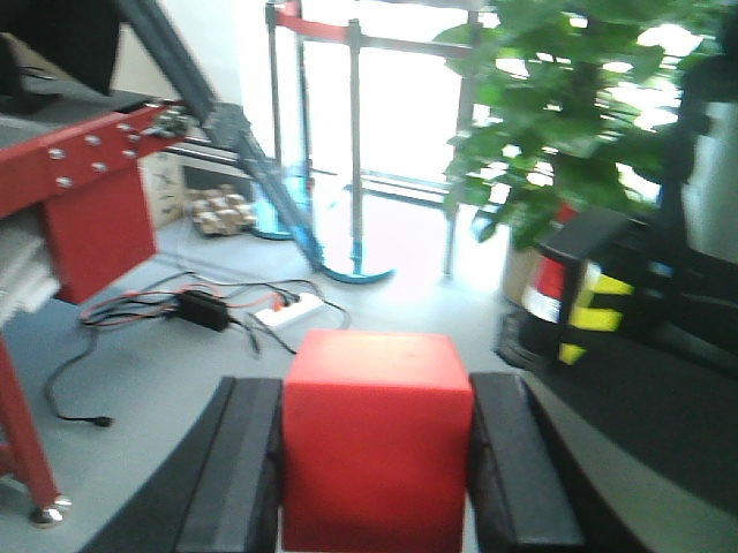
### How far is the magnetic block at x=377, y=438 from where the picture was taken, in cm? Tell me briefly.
Looks like 9.4 centimeters.

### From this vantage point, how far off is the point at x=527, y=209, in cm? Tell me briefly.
Roughly 161.3 centimeters.

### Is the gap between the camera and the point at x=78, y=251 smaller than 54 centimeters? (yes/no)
no

